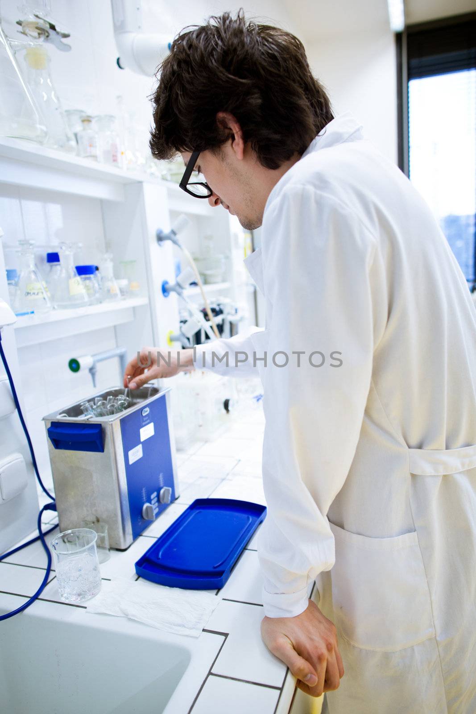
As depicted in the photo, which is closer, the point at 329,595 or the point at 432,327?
the point at 432,327

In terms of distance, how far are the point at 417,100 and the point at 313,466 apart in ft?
11.5

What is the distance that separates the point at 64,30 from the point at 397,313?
4.64 feet

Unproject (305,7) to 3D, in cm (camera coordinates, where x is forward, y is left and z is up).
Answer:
(296, -42, 215)

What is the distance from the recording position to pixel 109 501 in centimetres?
106

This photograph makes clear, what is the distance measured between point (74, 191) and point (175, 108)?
666 millimetres

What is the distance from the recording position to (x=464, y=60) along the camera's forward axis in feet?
10.6

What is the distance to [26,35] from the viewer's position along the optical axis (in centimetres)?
121

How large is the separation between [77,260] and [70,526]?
2.73 ft

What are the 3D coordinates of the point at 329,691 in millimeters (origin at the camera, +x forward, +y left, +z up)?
(808, -155, -564)

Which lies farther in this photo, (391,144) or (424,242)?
(391,144)

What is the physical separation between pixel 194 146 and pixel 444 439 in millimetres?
646

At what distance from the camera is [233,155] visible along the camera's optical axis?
0.84m

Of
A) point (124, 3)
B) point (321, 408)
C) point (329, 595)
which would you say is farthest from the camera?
point (124, 3)

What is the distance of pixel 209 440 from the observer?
5.71 feet

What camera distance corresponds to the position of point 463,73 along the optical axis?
3248 millimetres

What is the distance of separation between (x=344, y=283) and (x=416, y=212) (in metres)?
0.18

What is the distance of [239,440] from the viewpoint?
5.65ft

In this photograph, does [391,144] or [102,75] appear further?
[391,144]

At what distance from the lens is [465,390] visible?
743mm

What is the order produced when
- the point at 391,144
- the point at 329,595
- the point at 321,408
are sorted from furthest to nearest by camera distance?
the point at 391,144, the point at 329,595, the point at 321,408

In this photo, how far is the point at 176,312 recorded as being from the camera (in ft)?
6.13

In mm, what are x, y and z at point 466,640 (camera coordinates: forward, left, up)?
(763, -364, -452)
